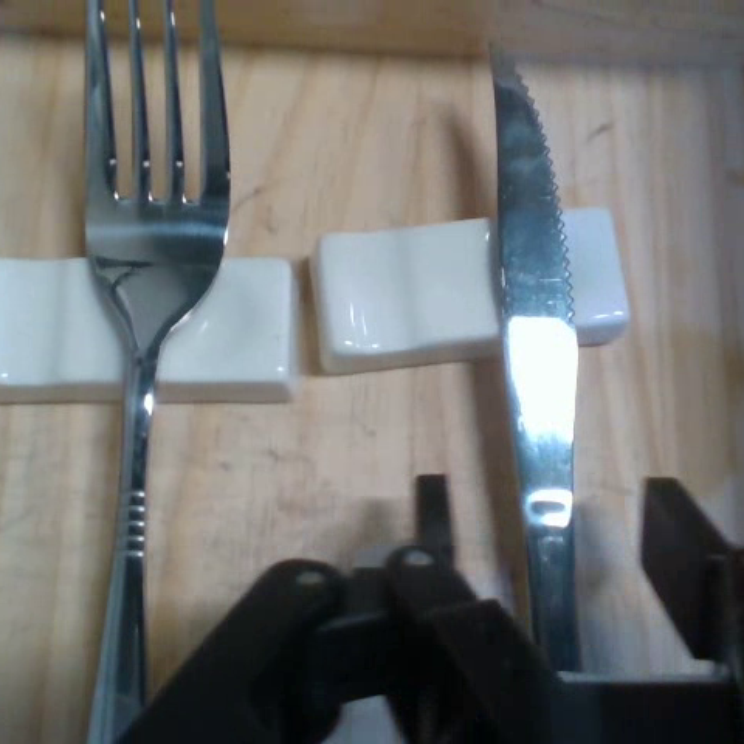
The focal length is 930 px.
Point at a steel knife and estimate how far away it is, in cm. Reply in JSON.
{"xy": [530, 310], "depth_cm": 22.6}
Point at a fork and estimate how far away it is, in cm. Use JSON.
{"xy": [152, 231], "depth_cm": 21.9}
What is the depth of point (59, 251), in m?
0.240
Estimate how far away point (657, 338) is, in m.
0.244
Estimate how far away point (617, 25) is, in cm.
24.8
